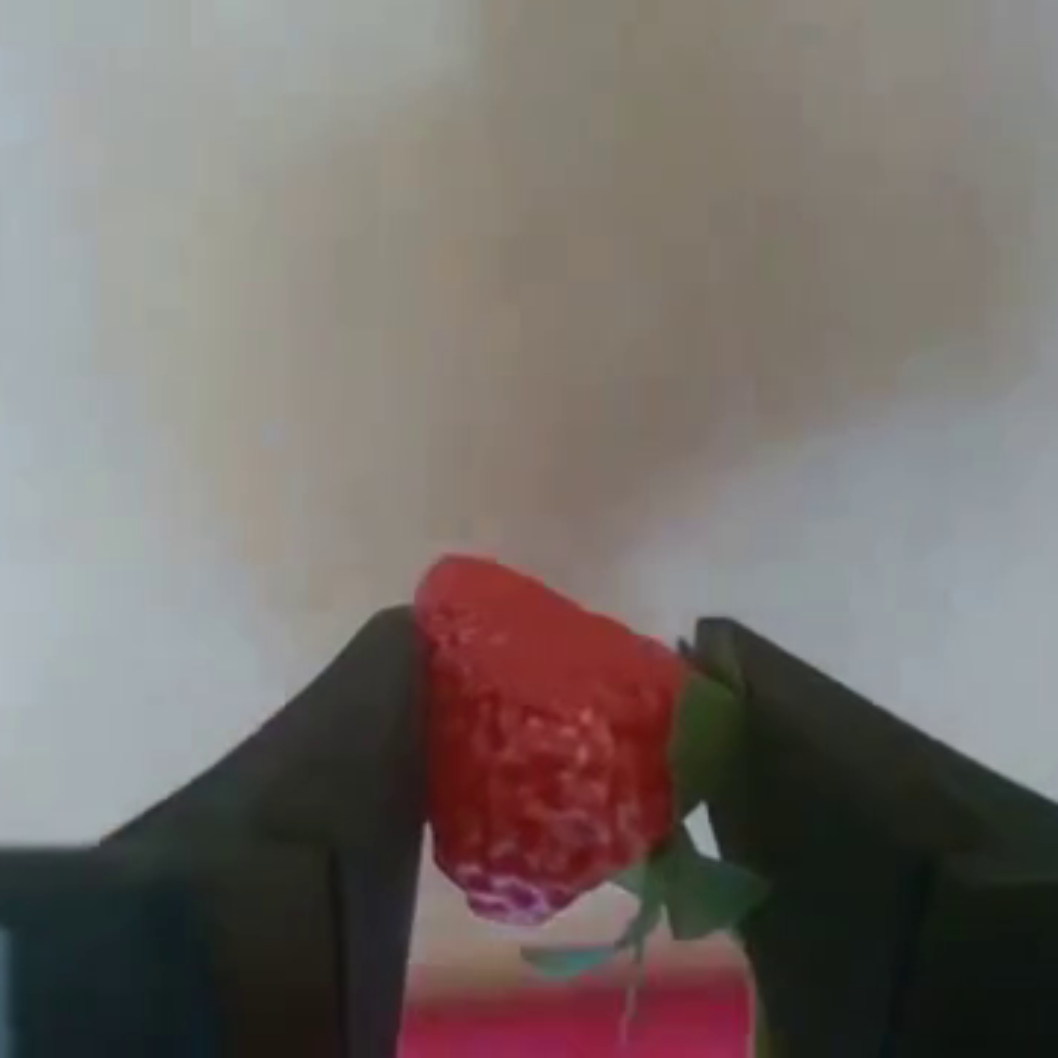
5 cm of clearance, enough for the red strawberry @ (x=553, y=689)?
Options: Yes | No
Yes
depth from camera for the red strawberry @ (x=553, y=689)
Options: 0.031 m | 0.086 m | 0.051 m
0.086 m
